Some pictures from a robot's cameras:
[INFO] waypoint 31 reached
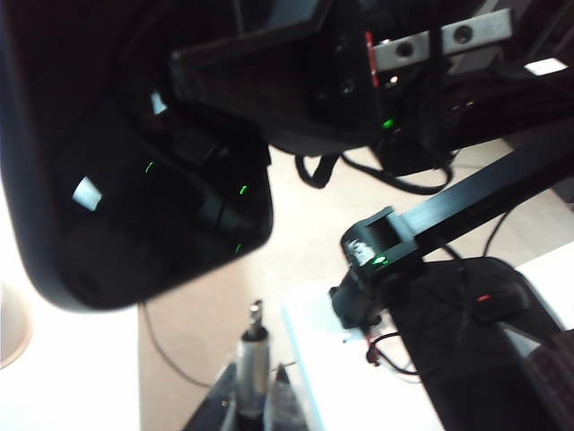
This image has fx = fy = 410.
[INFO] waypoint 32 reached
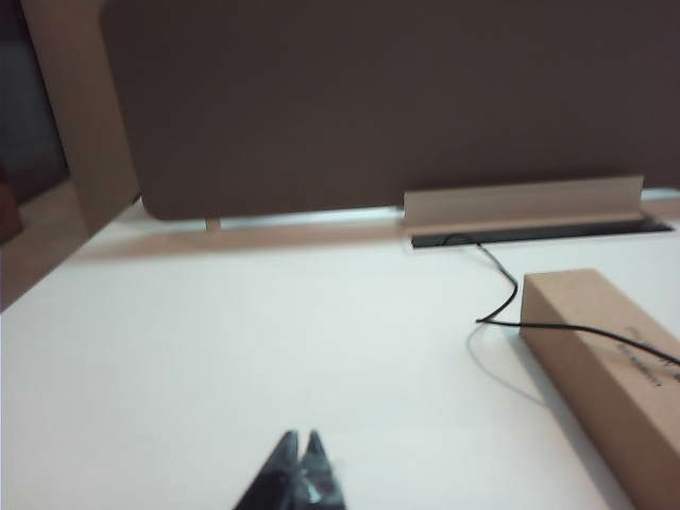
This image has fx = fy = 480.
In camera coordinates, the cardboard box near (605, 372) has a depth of 32.5 centimetres.
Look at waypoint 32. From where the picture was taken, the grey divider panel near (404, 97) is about 73.4 centimetres away.
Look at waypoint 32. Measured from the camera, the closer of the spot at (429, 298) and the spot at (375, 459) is the spot at (375, 459).
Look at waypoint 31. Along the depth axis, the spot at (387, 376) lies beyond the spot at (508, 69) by 18.6 centimetres.
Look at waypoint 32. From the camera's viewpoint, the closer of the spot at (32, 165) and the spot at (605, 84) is the spot at (605, 84).
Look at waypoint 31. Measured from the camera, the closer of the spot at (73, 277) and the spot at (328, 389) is the spot at (73, 277).
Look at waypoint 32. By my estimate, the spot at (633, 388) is 30.3 centimetres from the camera.
